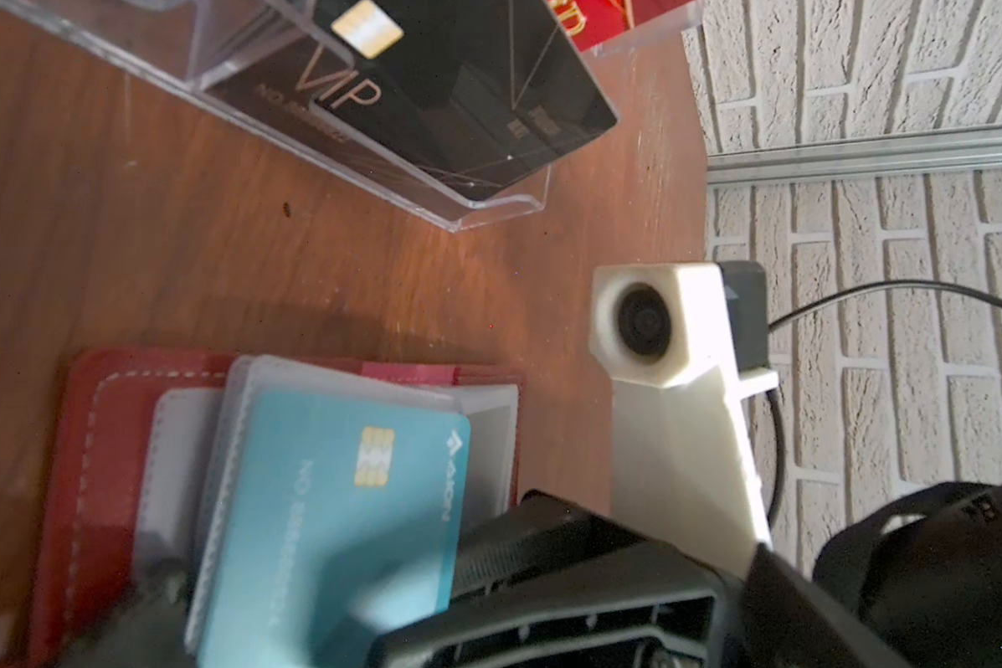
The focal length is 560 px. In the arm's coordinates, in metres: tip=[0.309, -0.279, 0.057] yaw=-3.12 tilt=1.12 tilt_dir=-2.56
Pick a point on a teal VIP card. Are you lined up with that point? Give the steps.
Teal VIP card: pixel (341, 531)
Going straight down, the gripper lands at: (330, 547)
Offset right in the image ≈ 0.002 m
Offset up in the image ≈ 0.002 m
Image right, in the arm's axes = (cos(yaw), sin(yaw)) = (cos(-3.12), sin(-3.12)) = (-1.000, -0.022)
Image up, in the arm's axes = (-sin(yaw), cos(yaw)) = (0.022, -1.000)
Move = offset right × image right + offset up × image up = 0.002 × (-1.000, -0.022) + 0.002 × (0.022, -1.000) = (-0.002, -0.002) m
New position = tip + move = (0.309, -0.279) + (-0.002, -0.002) = (0.307, -0.281) m
Length of the move = √((-0.002)² + (-0.002)²) = 0.003 m
Lined up (within 0.02 m)? 0.003 < 0.02, so yes
